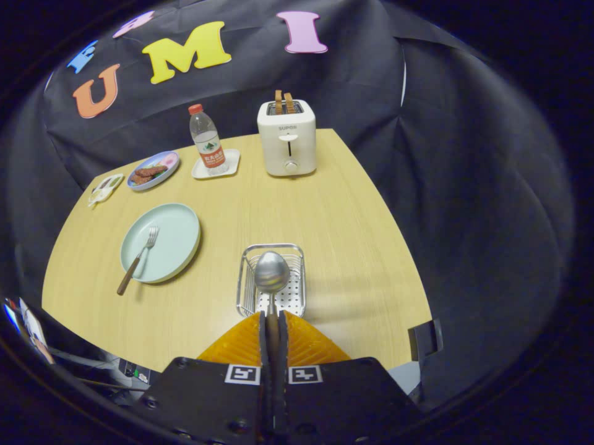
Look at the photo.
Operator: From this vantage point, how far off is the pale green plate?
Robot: 14.5 inches
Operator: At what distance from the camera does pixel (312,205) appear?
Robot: 16.6 inches
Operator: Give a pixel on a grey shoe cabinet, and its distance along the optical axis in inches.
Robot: I can't find the grey shoe cabinet in this picture.
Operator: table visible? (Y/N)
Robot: Y
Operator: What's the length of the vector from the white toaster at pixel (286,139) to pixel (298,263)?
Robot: 10.8 inches
